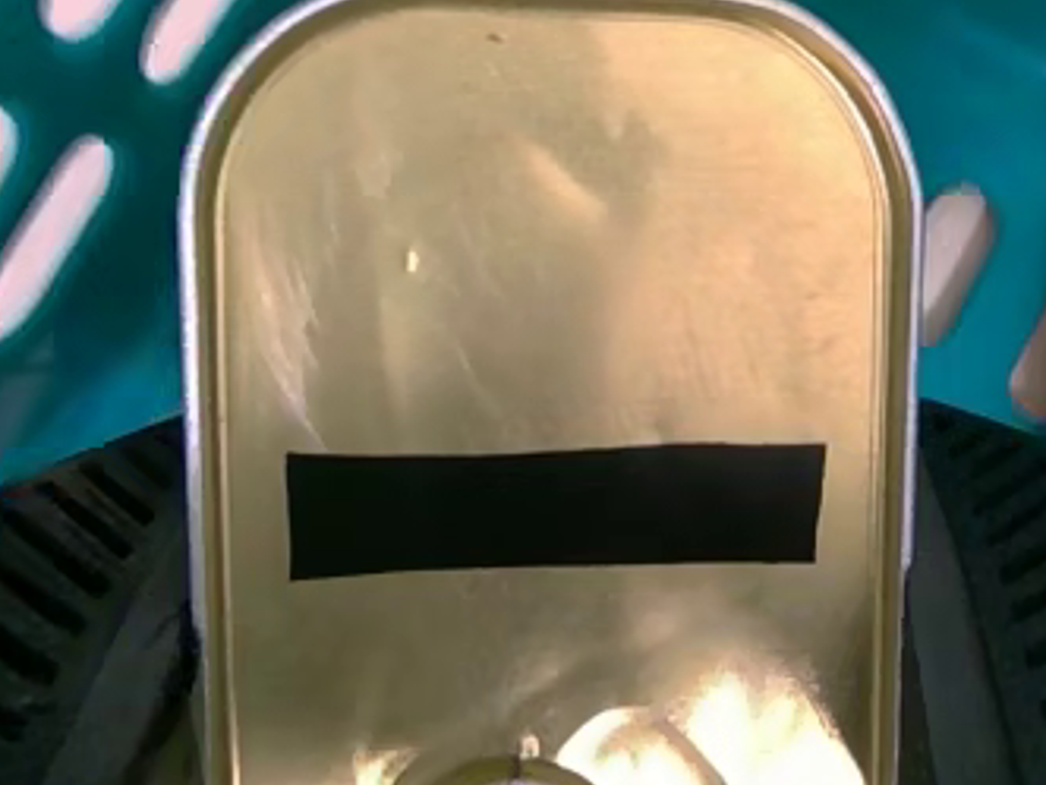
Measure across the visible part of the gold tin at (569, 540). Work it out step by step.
True span ≈ 5.7 cm
Endpoints: (196, 540), (905, 540)
Span in pixels = 905 - 196 = 709 px
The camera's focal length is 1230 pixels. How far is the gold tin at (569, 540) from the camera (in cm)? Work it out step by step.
Depth = focal length · true span / span in pixels = 1230 · 5.7 / 709 = 9.9 cm
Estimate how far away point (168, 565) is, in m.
0.10
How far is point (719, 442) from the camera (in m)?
0.10
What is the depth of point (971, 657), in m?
0.09
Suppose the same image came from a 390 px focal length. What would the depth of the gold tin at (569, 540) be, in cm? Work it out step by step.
Depth = focal length · true span / span in pixels = 390 · 5.7 / 709 = 3.1 cm
